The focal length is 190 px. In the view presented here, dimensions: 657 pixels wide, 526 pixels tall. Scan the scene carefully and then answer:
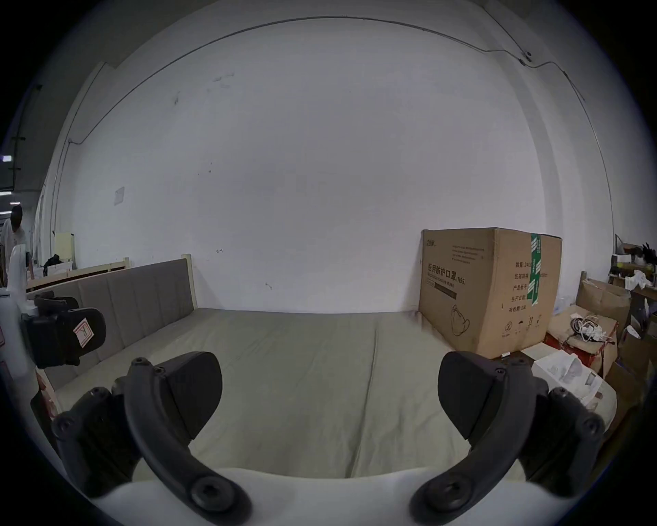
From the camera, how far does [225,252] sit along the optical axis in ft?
3.724

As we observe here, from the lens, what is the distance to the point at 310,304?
115.3cm

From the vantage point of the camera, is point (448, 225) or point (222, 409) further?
point (448, 225)

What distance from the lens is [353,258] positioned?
43.66 inches

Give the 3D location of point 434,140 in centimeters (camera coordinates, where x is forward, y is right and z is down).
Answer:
(97.5, 68.7, -79.7)

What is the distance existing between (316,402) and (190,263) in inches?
47.86

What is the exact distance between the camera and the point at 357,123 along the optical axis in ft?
3.266

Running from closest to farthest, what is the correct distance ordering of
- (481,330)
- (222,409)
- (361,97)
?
(222,409)
(481,330)
(361,97)

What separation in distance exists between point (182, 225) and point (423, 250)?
1624 millimetres

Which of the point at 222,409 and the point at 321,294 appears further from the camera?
the point at 321,294

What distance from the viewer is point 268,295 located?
3.797ft

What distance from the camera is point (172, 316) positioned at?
0.908m

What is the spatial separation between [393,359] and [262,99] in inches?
66.40

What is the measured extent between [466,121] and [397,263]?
1204mm

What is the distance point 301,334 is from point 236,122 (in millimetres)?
1414

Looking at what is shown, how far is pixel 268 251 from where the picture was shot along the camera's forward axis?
112.3 centimetres

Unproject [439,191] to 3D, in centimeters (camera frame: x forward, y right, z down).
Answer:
(102.0, 68.3, -43.8)

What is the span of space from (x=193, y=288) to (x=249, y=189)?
31.18 inches

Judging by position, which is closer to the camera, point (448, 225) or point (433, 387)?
point (433, 387)

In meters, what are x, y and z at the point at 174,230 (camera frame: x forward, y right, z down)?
(1.130, -1.134, -0.241)

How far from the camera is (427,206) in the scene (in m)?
1.041

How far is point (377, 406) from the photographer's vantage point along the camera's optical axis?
42.5cm

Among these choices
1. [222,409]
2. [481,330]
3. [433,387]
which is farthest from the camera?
[481,330]
